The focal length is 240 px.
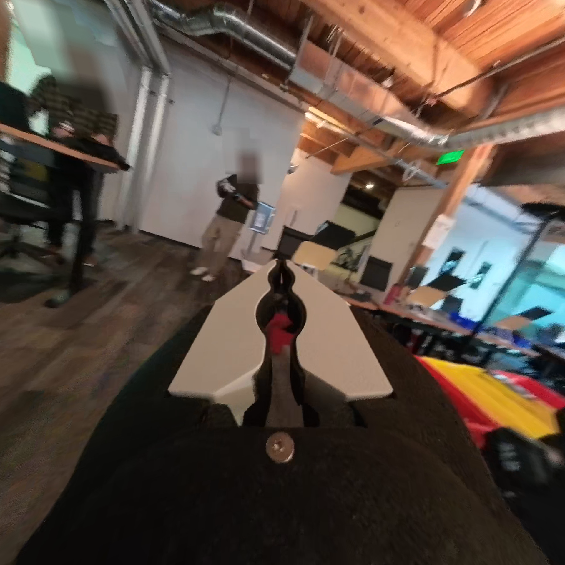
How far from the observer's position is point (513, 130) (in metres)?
2.29

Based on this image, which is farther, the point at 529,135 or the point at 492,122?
the point at 492,122

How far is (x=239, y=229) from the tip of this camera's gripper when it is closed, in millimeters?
3033

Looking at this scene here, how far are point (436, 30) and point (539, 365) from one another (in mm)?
4822

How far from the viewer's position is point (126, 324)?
1.78m

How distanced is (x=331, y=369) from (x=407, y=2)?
375.9cm

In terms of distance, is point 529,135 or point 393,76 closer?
point 529,135

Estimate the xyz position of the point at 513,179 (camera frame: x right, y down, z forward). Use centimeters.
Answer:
(265.2, -118.2, 271.7)

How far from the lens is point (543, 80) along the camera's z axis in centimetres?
246.6

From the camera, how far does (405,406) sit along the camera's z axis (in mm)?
61

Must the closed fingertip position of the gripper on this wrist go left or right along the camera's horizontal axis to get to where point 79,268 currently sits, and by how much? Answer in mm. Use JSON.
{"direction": "left", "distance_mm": 1580}

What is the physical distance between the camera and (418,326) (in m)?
2.35

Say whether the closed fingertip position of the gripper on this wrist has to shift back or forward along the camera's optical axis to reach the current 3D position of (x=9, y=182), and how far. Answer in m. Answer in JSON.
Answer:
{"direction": "forward", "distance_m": 1.757}

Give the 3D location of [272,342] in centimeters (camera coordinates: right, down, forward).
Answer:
(-8.3, 52.7, 206.4)

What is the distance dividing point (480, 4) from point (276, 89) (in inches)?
105.55

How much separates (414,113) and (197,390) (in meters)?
4.38

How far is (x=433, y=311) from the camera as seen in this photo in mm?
2862

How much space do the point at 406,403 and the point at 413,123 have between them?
389.9 centimetres

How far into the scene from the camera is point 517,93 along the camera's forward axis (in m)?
2.69

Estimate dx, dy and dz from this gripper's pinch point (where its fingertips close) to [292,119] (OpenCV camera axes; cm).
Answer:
(17.5, -286.6, 404.5)

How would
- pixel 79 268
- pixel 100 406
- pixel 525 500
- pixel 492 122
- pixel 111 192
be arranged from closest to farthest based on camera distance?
pixel 525 500
pixel 100 406
pixel 79 268
pixel 492 122
pixel 111 192

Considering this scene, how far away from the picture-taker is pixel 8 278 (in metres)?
1.78

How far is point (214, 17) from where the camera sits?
94.49 inches

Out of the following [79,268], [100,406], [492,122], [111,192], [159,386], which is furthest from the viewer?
[111,192]

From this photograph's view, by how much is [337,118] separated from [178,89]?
8.886 feet

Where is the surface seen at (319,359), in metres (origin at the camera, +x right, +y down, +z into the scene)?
(0.012, 0.024, 0.074)

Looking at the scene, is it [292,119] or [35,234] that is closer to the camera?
[35,234]
